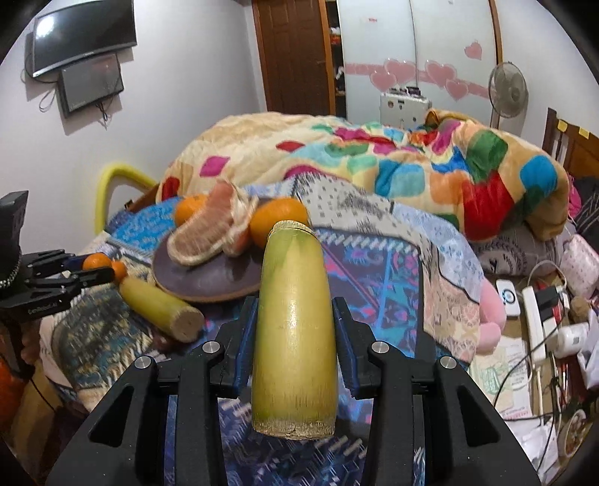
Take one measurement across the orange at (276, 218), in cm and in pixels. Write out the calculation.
Physical size ≈ 6.0 cm
Edges: (250, 232), (303, 205)
Apparent size = √((303 - 250)² + (232 - 205)²) = 59 px
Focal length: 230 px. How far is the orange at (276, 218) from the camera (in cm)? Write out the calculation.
Distance from the camera = focal length · physical size / apparent size = 230 · 6.0 / 59 = 23.4 cm
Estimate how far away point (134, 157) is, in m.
1.13
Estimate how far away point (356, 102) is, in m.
1.63
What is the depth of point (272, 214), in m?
0.23
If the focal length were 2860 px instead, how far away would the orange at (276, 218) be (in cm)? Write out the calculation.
Distance from the camera = focal length · physical size / apparent size = 2860 · 6.0 / 59 = 290.8 cm
